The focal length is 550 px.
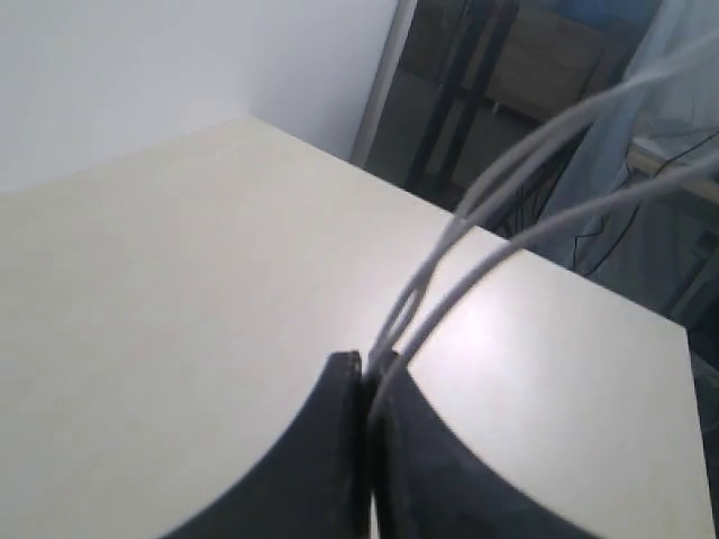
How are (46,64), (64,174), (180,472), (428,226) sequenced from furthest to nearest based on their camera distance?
1. (428,226)
2. (64,174)
3. (46,64)
4. (180,472)

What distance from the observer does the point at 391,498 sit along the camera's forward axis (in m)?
0.07

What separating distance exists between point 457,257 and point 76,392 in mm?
465

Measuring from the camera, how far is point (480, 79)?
2422 millimetres

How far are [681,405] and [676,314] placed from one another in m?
1.13

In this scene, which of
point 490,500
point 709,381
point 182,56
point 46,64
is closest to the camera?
point 490,500

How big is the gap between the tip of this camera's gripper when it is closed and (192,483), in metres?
0.29

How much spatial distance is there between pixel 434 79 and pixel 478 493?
375.9 cm

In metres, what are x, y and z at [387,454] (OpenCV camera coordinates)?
(0.004, 0.031, 0.082)

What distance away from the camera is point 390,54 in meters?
1.30

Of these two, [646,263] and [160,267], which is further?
[646,263]

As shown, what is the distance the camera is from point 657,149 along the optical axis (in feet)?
4.76

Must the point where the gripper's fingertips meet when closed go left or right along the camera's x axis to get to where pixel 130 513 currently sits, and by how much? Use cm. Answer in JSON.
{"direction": "left", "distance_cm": 13.8}

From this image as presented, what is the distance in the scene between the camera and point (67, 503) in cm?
33.0

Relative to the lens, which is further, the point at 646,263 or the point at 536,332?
the point at 646,263

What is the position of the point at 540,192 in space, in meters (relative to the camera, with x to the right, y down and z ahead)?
(0.751, -0.213, 2.268)

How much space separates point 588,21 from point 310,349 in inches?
134.51

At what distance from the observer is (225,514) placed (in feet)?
0.20

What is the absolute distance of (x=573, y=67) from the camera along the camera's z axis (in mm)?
3387

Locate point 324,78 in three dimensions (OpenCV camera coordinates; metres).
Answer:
(-0.065, -0.326, 1.084)

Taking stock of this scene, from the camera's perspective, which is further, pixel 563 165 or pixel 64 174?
pixel 563 165

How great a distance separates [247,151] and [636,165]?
42.33 inches

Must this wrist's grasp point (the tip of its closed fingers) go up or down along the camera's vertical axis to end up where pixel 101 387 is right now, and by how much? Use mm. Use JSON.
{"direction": "down", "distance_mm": 71}

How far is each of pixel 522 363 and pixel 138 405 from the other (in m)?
0.37

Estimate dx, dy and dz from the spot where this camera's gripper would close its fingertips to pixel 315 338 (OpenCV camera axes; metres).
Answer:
(-0.040, 0.055, 0.389)

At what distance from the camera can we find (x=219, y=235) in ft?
1.97

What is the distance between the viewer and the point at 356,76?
4.038 ft
